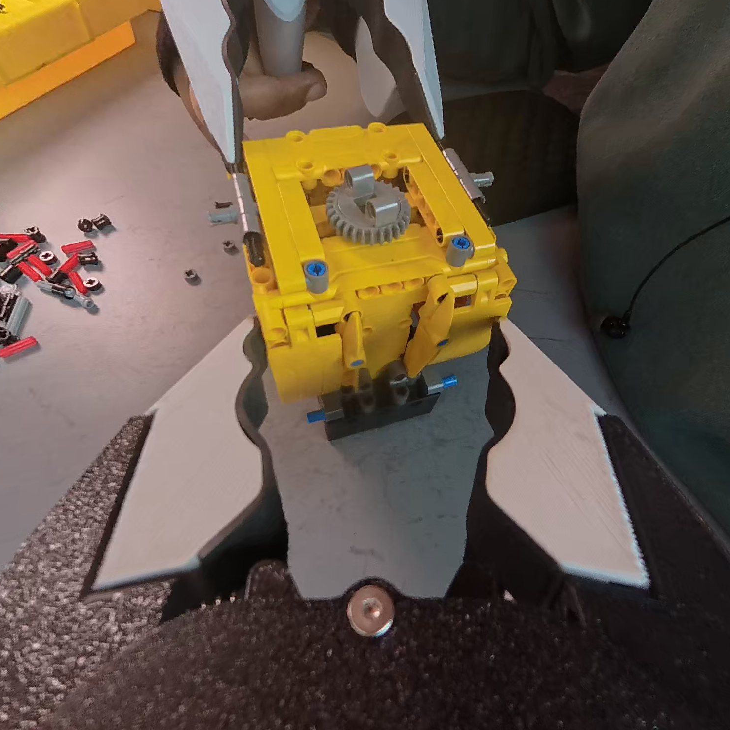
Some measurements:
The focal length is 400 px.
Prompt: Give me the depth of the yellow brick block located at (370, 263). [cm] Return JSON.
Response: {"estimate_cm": 13.0}

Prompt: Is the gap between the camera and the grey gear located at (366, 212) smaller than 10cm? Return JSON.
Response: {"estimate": false}

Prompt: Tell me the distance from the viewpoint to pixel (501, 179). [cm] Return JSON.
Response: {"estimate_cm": 27.8}

